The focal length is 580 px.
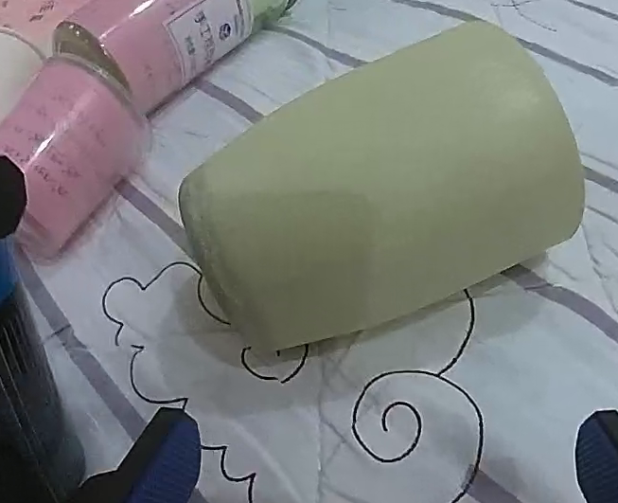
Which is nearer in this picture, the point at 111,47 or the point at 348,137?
the point at 348,137

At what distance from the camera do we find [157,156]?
266mm

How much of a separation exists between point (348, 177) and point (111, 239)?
13.0 centimetres

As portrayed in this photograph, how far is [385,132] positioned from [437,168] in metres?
0.02

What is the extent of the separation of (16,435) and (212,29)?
21.7 cm

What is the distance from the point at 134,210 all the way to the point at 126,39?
81 millimetres

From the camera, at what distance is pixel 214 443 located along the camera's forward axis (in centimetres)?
16.7

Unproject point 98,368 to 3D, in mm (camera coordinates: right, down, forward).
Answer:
(-75, 40, 194)

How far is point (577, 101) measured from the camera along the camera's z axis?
0.24m

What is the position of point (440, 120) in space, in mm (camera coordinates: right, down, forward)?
(33, -34, 145)

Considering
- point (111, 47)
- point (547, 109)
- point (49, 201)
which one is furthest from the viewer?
point (111, 47)

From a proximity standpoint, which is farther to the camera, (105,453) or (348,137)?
(105,453)

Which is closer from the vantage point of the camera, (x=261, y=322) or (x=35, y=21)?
(x=261, y=322)

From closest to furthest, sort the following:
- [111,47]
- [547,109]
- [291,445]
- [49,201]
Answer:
[547,109], [291,445], [49,201], [111,47]

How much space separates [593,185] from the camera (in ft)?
0.67

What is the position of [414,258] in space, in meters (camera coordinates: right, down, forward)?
(0.027, 0.002, 0.151)

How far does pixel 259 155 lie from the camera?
154mm

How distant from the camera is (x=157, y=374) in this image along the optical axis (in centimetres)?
18.7

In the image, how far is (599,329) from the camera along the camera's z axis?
0.17 metres

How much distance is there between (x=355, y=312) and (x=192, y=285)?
75 mm

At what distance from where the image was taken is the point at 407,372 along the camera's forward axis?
6.69 inches

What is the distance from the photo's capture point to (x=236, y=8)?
0.941 ft

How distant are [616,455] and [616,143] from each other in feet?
0.56
